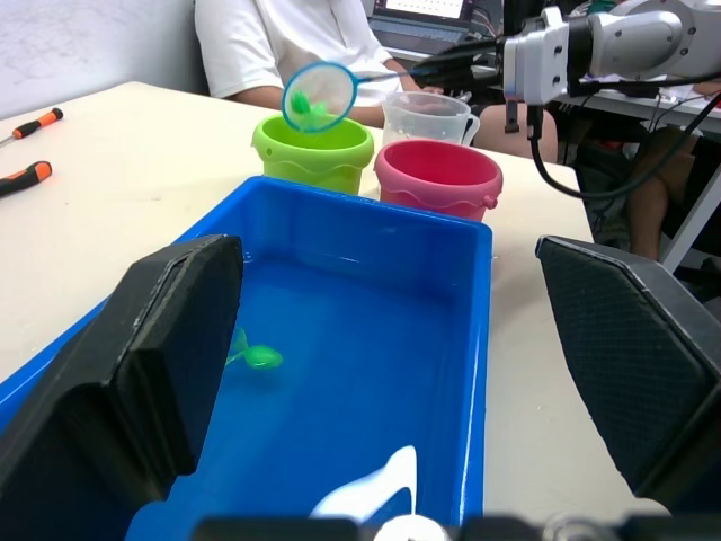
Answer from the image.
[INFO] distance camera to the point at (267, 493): 8.5 in.
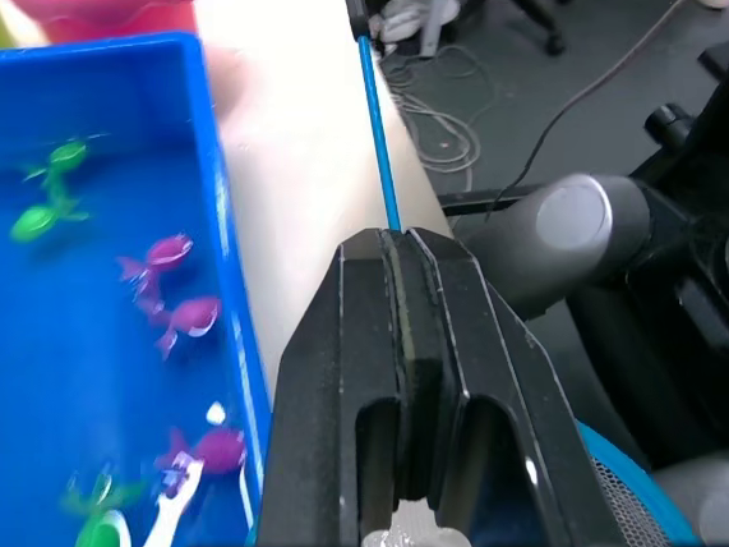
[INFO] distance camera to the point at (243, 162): 12.4 in.
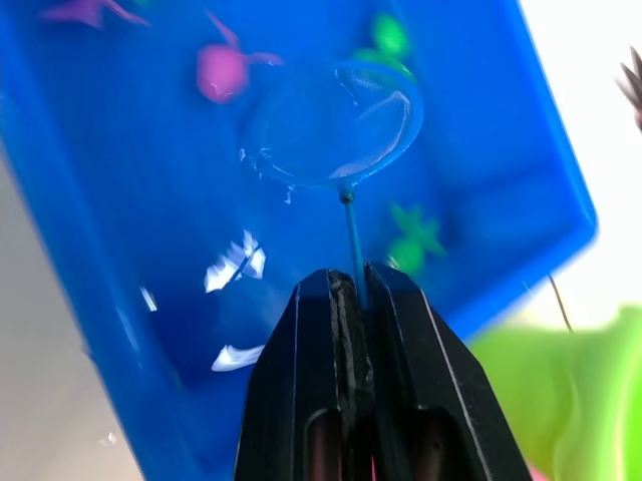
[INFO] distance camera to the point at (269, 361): 2.5 in.
